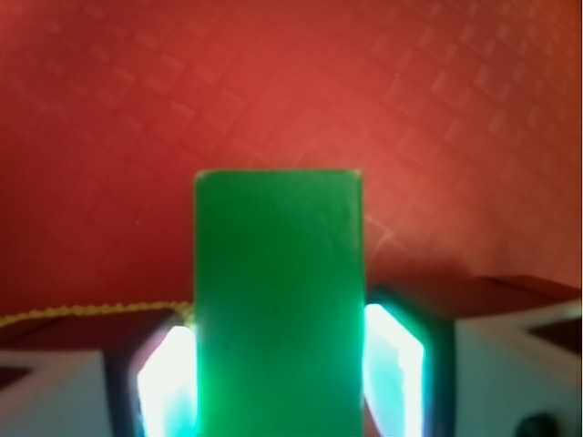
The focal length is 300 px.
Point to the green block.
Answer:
[278,300]

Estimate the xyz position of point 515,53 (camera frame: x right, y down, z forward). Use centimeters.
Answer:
(6.7, -4.8, 7.7)

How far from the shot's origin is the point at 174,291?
0.073 meters

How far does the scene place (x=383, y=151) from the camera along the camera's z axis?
75 millimetres

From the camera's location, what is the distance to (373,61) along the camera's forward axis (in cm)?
7.6

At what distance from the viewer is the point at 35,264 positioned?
0.071 meters

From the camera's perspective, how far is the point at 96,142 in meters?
0.073

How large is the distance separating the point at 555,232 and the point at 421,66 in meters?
0.058

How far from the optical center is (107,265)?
0.072m

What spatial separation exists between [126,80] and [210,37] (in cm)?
2.4

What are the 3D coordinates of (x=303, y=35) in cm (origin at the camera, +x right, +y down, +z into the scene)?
(0.7, -4.9, 7.6)

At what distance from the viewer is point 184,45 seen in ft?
0.244

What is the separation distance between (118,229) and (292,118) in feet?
0.167

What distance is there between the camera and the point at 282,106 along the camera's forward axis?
75mm

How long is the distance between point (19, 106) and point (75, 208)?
0.106 ft
